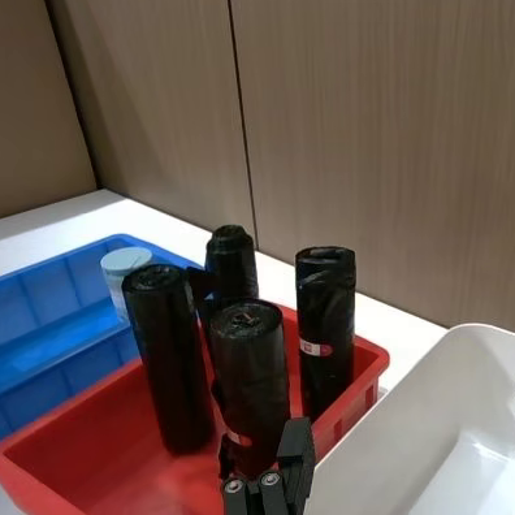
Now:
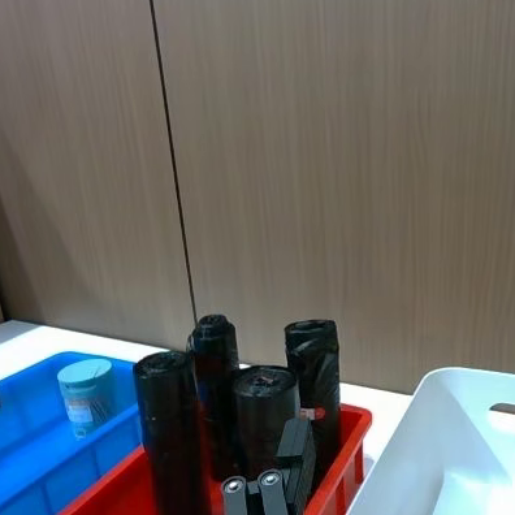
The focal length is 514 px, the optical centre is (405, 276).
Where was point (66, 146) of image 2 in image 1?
[137, 15]
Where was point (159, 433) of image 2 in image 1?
[150, 349]
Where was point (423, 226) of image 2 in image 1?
[489, 146]
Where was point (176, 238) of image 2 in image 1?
[236, 127]
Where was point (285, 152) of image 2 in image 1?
[344, 39]
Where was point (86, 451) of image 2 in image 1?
[106, 343]
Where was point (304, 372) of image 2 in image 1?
[309, 307]
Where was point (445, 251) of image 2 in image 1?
[511, 180]
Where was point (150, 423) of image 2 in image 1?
[141, 337]
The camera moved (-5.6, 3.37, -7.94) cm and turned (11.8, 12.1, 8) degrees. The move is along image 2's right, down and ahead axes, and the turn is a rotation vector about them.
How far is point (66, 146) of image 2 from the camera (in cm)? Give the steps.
Same point in image 1: (137, 15)
Lens distortion: small
With the camera's turn undone = (137, 15) rotated by (-11.8, -12.1, -8) degrees = (-22, 158)
Shift in x = -22 − 66 = -88 px
Pixels from centre = -22 − 405 = -427 px
Depth = (focal length × move right − pixels from centre × move ahead) ÷ shift = (514 × (-5.6) − (-427) × (-7.94)) ÷ (-88) = (-2878.4 − 3390.38) ÷ (-88) = -6268.78 ÷ (-88) = 71.2 cm
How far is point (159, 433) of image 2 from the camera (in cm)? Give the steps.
Same point in image 1: (150, 349)
Lens distortion: small
With the camera's turn undone = (150, 349) rotated by (-11.8, -12.1, -8) degrees = (-3, 534)
Shift in x = -3 − 159 = -162 px
Pixels from centre = -3 − 405 = -408 px
Depth = (focal length × move right − pixels from centre × move ahead) ÷ shift = (514 × (-5.6) − (-408) × (-7.94)) ÷ (-162) = (-2878.4 − 3239.52) ÷ (-162) = -6117.92 ÷ (-162) = 37.8 cm
